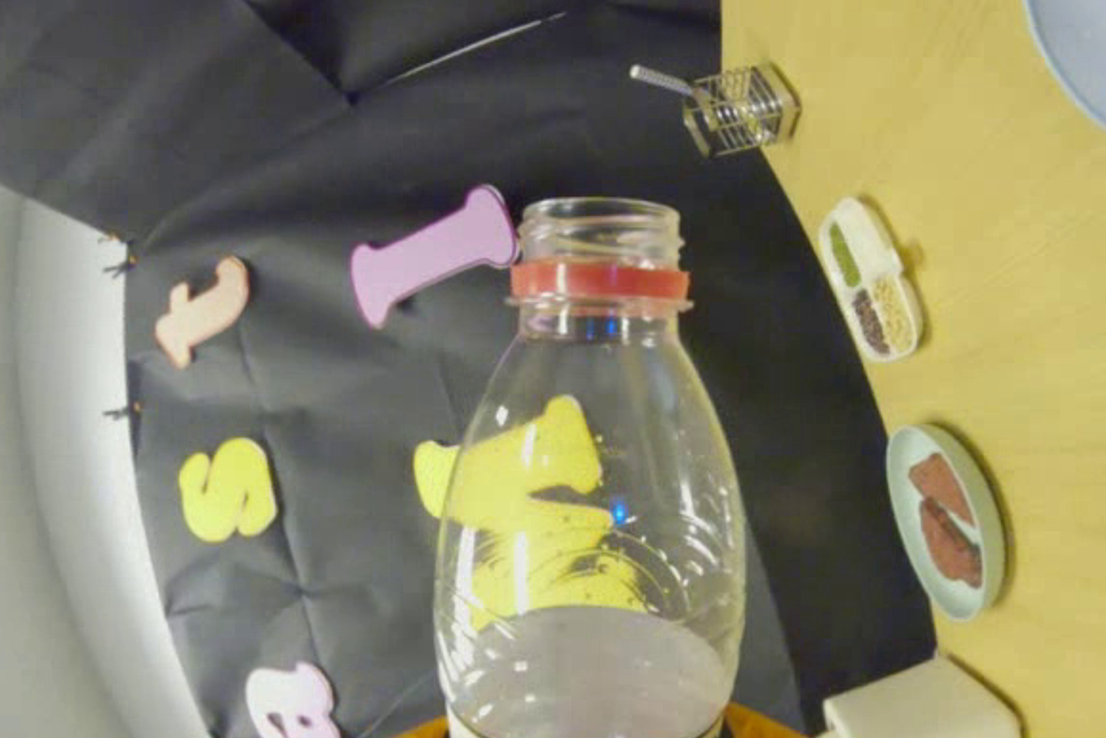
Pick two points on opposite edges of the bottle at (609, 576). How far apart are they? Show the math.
True size: about 5.3 cm
Edge pixels: (438, 576), (744, 576)
Size in the image = 744 - 438 = 306 px
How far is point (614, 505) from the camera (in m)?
0.095
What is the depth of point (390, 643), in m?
0.935
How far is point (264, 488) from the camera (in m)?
1.041
